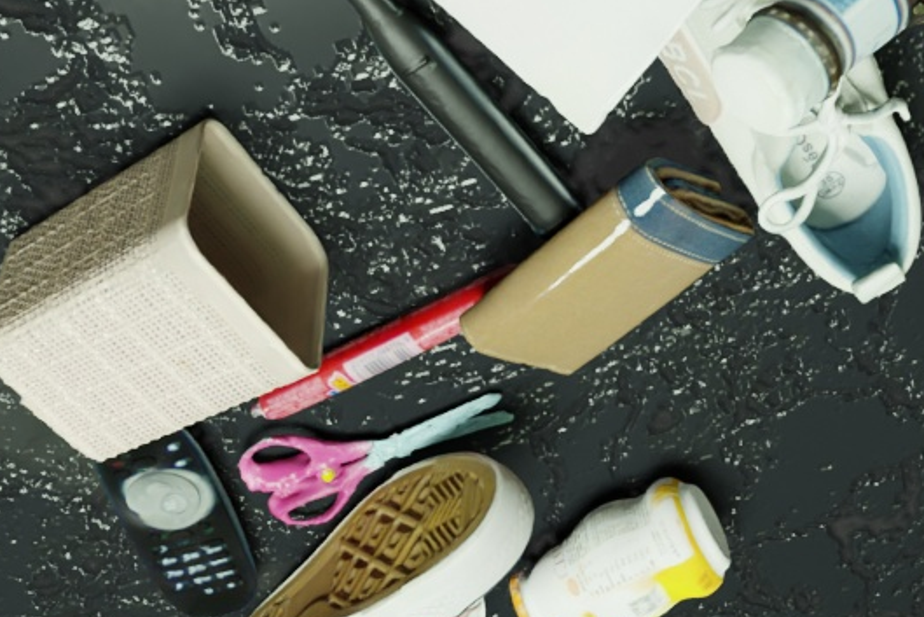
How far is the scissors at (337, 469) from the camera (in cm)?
78.5
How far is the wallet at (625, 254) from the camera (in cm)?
70.5
